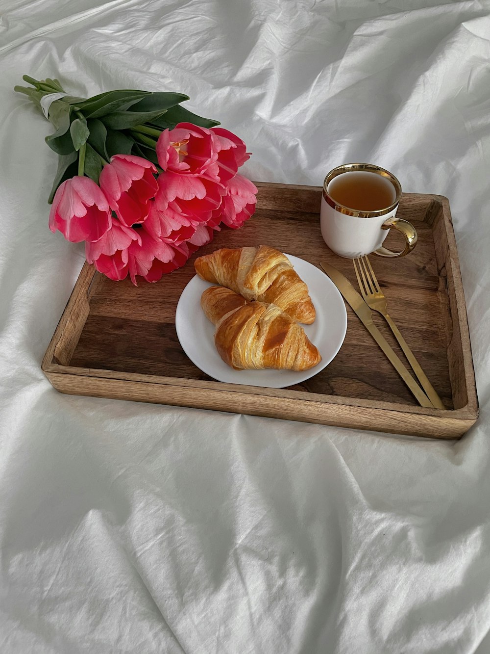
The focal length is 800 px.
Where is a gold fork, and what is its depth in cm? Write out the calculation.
Location: (381, 308)
Edges: (355, 259), (440, 407)
Size in pixels = sqrt((440 - 355)**2 + (407 - 259)**2) = 171 px
Real size ~ 18.6 cm
Depth = focal length * real size / size in pixels = 800 * 18.6 / 171 = 87.0 cm
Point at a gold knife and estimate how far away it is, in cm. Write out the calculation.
Location: (374, 330)
Edges: (325, 261), (430, 407)
Size in pixels = sqrt((430 - 325)**2 + (407 - 261)**2) = 180 px
Real size ~ 19.3 cm
Depth = focal length * real size / size in pixels = 800 * 19.3 / 180 = 85.8 cm
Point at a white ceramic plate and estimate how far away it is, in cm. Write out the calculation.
Location: (270, 379)
Edges: (180, 342), (346, 320)
Size in pixels = sqrt((346 - 180)**2 + (342 - 320)**2) = 167 px
Real size ~ 17.4 cm
Depth = focal length * real size / size in pixels = 800 * 17.4 / 167 = 83.4 cm
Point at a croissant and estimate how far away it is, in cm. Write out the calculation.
Location: (259, 278)
Edges: (199, 257), (314, 308)
Size in pixels = sqrt((314 - 199)**2 + (308 - 257)**2) = 126 px
Real size ~ 13.2 cm
Depth = focal length * real size / size in pixels = 800 * 13.2 / 126 = 83.8 cm
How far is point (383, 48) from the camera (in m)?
1.117
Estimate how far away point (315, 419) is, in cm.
78.9
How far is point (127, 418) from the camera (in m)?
0.789
